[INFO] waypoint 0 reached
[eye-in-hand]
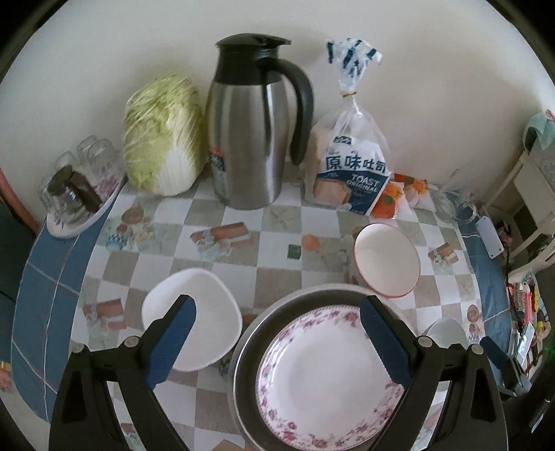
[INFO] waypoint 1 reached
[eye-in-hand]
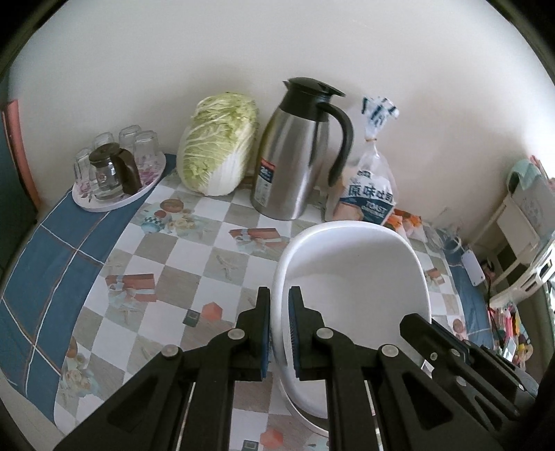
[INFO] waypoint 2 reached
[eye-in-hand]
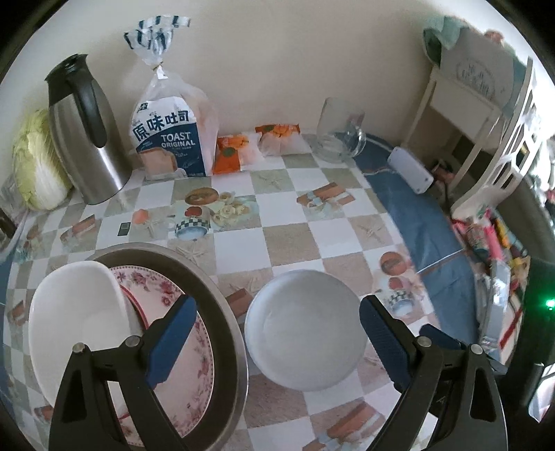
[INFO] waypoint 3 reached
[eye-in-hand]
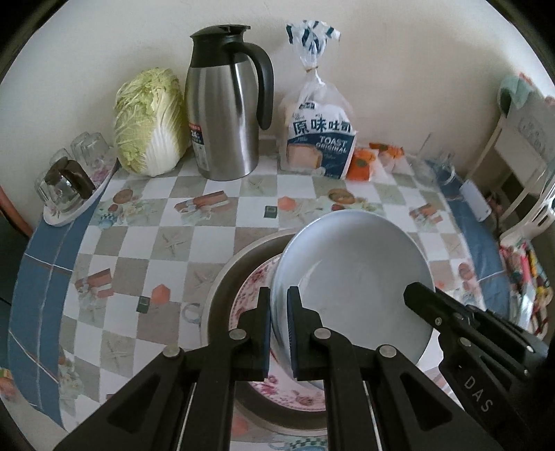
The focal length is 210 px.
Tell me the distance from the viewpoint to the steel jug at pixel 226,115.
about 0.282 m
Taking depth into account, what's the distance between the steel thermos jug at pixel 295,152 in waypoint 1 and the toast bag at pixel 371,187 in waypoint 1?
about 0.161 m
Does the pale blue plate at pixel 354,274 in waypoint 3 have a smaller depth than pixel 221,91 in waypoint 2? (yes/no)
yes
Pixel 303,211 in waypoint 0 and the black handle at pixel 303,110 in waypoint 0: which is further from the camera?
pixel 303,211 in waypoint 0
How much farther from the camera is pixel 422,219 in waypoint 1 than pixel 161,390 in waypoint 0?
0.382 m
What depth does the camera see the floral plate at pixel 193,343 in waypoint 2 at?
about 0.169 m
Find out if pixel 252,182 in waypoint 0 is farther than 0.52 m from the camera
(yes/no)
no
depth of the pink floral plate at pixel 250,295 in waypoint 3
about 0.222 m
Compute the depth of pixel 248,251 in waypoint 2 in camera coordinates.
about 0.272 m
